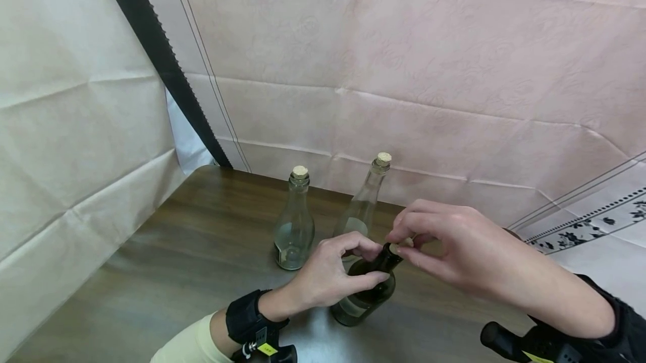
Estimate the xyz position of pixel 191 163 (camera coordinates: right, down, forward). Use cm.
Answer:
(-39.3, -6.1, 70.5)

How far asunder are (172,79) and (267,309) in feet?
1.598

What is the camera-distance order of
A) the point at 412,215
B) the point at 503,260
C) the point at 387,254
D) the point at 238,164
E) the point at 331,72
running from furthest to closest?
1. the point at 238,164
2. the point at 331,72
3. the point at 387,254
4. the point at 412,215
5. the point at 503,260

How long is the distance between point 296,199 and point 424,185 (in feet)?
1.312

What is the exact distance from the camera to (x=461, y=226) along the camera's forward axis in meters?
0.203

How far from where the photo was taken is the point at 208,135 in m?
0.615

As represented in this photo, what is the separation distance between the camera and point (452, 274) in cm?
20.7

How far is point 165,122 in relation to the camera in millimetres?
538

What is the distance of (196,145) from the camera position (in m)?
0.679

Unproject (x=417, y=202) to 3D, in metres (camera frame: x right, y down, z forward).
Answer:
(0.100, 0.025, 0.259)

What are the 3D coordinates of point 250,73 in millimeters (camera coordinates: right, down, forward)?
(-136, -220, 439)

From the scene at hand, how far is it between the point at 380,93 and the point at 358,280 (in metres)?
0.358

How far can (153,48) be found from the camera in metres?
0.411

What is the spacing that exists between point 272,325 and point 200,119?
0.498 meters

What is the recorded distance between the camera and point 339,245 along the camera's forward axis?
311mm

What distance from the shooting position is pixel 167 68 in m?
0.442

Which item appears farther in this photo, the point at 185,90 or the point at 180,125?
the point at 180,125

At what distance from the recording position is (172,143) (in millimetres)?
592

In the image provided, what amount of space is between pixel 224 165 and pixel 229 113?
0.870 ft

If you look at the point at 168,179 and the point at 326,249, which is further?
the point at 168,179

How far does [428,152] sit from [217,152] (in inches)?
21.90

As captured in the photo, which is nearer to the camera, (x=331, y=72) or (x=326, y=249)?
(x=326, y=249)

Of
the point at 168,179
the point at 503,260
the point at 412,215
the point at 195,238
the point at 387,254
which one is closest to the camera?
the point at 503,260
